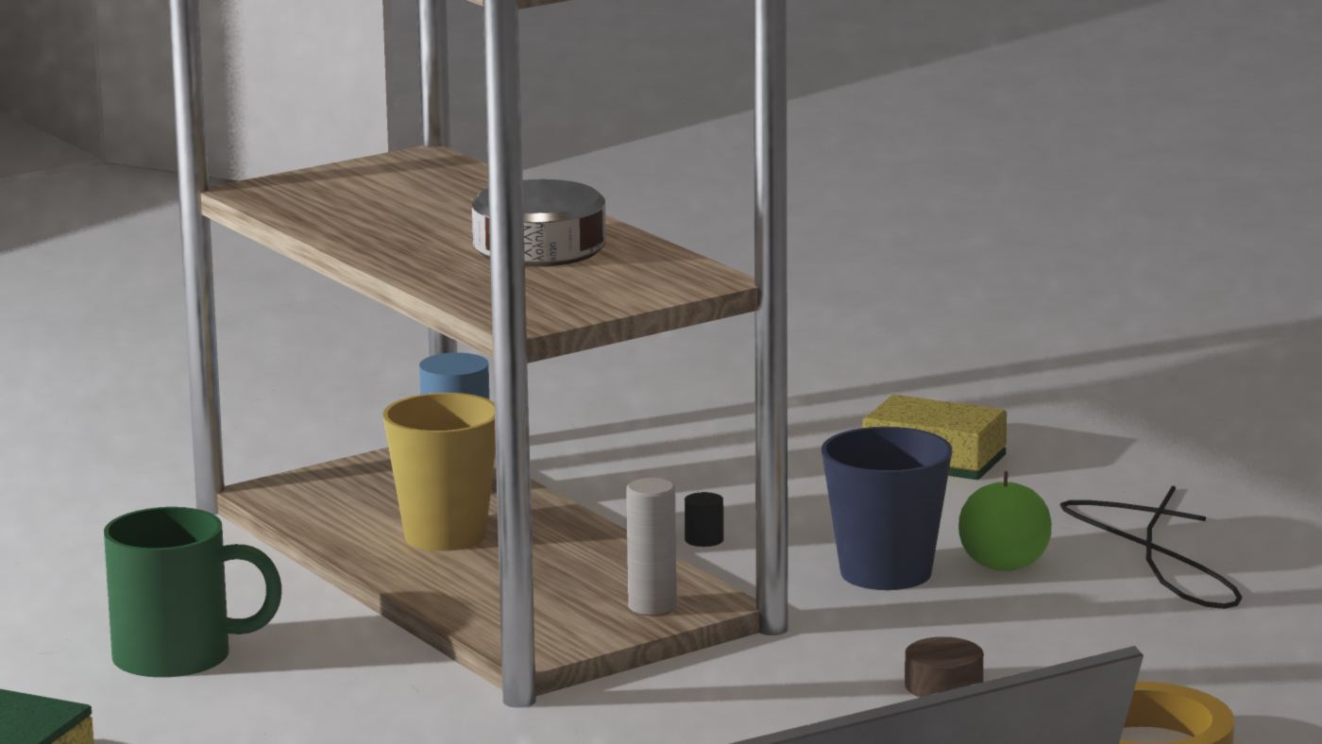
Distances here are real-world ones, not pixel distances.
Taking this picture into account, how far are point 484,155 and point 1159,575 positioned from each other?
1.142 metres

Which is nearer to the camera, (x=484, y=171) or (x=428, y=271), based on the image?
(x=428, y=271)

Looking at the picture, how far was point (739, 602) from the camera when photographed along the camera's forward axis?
8.146 ft

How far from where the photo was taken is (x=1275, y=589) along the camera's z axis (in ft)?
8.305

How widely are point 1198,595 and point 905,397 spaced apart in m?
0.342

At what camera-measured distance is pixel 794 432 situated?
111.17 inches

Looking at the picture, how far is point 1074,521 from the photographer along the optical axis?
8.695 feet

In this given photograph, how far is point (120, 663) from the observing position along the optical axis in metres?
2.431

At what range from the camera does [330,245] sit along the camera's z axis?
2.491 metres

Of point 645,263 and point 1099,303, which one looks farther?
point 1099,303

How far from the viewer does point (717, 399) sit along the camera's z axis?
2894 millimetres

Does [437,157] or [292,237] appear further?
[437,157]

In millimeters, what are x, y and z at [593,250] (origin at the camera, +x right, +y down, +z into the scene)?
(-43, -77, 2455)

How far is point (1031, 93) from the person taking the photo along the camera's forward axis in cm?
370.3

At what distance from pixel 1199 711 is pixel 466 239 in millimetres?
565

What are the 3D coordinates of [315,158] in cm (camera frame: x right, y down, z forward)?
(-30.3, -18.8, 340.3)

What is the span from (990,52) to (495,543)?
140.9cm
